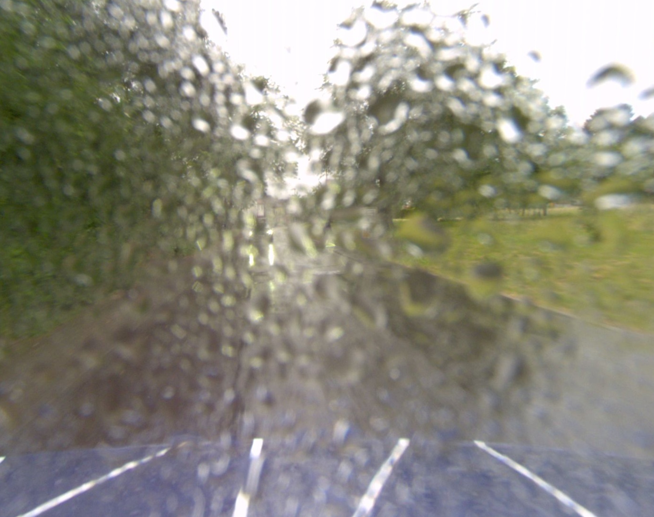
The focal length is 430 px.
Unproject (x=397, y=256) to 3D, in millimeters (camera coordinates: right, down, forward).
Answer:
(2458, -119, 17030)

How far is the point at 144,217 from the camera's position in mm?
11405

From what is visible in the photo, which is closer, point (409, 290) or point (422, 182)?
point (409, 290)

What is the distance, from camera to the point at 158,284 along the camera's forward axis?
10032 mm

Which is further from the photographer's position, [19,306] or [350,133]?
[350,133]

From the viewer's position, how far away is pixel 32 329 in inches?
202

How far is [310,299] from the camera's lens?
342 inches

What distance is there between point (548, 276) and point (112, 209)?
9.61m

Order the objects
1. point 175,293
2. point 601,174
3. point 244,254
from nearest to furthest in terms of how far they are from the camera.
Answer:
1. point 175,293
2. point 244,254
3. point 601,174

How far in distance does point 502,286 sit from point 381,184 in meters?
16.0

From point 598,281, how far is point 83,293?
9.15 metres

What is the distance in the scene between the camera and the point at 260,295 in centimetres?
939

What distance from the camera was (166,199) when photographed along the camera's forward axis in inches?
486

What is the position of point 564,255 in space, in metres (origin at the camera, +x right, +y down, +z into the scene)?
(5.31, -0.14, 11.10)

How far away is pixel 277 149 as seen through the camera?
38.1m

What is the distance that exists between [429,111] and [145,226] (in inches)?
611

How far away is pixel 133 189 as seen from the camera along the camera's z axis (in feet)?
33.1

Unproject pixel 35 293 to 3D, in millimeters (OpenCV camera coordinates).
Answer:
(-3962, 481, 5324)

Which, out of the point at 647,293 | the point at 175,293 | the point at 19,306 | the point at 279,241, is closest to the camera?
the point at 19,306

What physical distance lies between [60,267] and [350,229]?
3060 centimetres

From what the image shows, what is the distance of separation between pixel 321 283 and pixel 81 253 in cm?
573

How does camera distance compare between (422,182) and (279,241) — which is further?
(279,241)

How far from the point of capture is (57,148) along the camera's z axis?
17.1 ft
